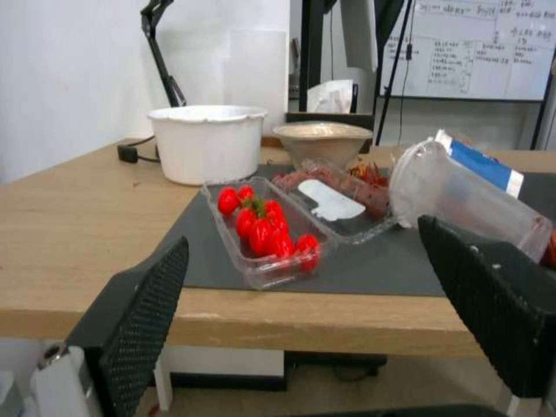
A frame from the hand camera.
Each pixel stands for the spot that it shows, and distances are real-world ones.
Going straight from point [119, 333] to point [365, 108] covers 2840 mm.
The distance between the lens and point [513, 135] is 2865 mm.
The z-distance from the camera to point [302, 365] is 1168 mm.
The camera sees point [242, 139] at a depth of 479 mm.
